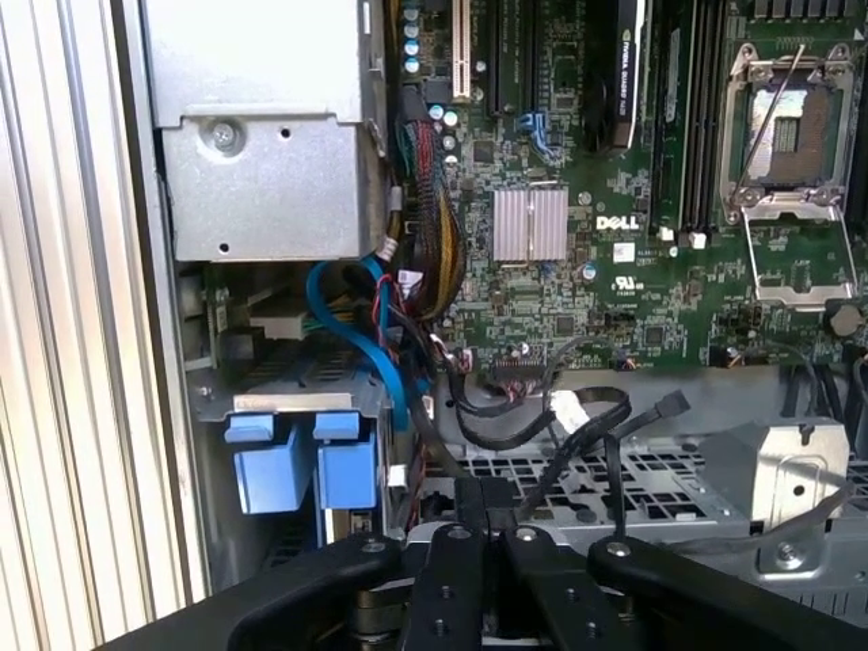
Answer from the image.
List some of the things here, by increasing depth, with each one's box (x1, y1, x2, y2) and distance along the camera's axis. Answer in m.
1. silver metal power supply: [144, 0, 385, 260]; 0.170 m
2. multicolored wire bundle: [399, 121, 467, 321]; 0.246 m
3. black memory slot: [648, 1, 678, 235]; 0.290 m
4. black memory slot: [681, 0, 726, 233]; 0.292 m
5. black memory slot: [519, 0, 544, 114]; 0.296 m
6. black memory slot: [486, 0, 507, 117]; 0.302 m
7. silver heatsink: [494, 187, 568, 263]; 0.315 m
8. metal CPU socket: [745, 73, 841, 189]; 0.316 m
9. silver metal bracket: [741, 191, 857, 312]; 0.316 m
10. green motherboard: [404, 0, 868, 369]; 0.322 m

